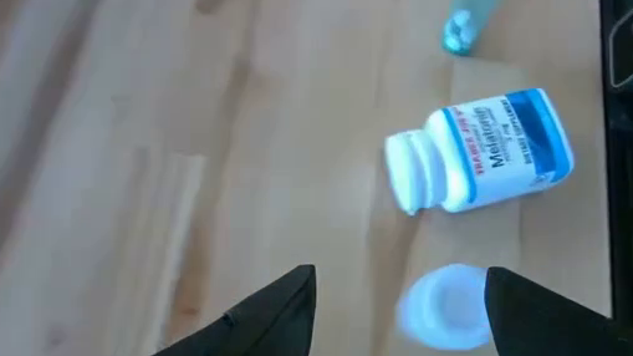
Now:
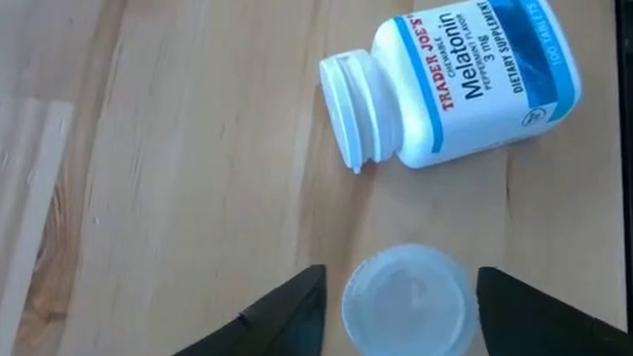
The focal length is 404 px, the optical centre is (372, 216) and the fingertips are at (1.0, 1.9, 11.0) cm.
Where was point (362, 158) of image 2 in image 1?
[417, 206]
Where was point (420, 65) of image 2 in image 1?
[462, 143]
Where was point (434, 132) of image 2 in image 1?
[470, 189]
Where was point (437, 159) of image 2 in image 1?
[469, 207]
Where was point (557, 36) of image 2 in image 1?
[556, 125]
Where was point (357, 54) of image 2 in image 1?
[417, 133]
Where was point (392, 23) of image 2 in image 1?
[441, 112]
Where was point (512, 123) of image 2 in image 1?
[524, 184]
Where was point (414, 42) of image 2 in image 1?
[457, 127]
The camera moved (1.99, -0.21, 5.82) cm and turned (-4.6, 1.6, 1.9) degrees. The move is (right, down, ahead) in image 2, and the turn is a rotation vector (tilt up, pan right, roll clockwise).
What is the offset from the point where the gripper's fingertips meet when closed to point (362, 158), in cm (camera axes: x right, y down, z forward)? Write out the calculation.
Same point in image 1: (417, 206)
Lens distortion: small
With the camera's turn undone = (417, 206) rotated by (4.6, -1.6, -1.9) degrees = (405, 172)
Shift in x = 405 - 362 = 43 px
Pixels from centre = 405 - 372 = 33 px
Depth = (focal length * move right - pixels from centre * move ahead) / shift = (404 * 1.99 - 33 * 5.82) / 43 = (803.96 - 192.06) / 43 = 611.9 / 43 = 14.2 cm
Right of the camera = (x - centre x) * depth / focal length = (362 - 372) * 14.2 / 404 = -0.4 cm
Down from the camera = (y - centre y) * depth / focal length = (158 - 216) * 14.2 / 404 = -2.0 cm
From the fingertips = (right, down, depth) - fingertips = (-0.4, -2.0, 14.2) - (1.0, 1.9, 11.0) = (-1.4, -3.9, 3.2) cm
Would the fingertips close on that exact spot? no
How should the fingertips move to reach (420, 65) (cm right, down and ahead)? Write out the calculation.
Same point in image 1: (462, 143)
Lens distortion: small
With the camera's turn undone = (462, 143) rotated by (4.6, -1.6, -1.9) degrees = (449, 107)
Shift in y = 107 - 65 = 42 px
Pixels from centre = 107 - 216 = -109 px
Depth = (focal length * move down - pixels from centre * move ahead) / shift = (404 * (-0.21) - (-109) * 5.82) / 42 = (-84.84 - (-634.38)) / 42 = 549.54 / 42 = 13.1 cm
Right of the camera = (x - centre x) * depth / focal length = (420 - 372) * 13.1 / 404 = 1.6 cm
Down from the camera = (y - centre y) * depth / focal length = (65 - 216) * 13.1 / 404 = -4.9 cm
From the fingertips = (right, down, depth) - fingertips = (1.6, -4.9, 13.1) - (1.0, 1.9, 11.0) = (0.6, -6.8, 2.1) cm
Would the fingertips close on that exact spot? no
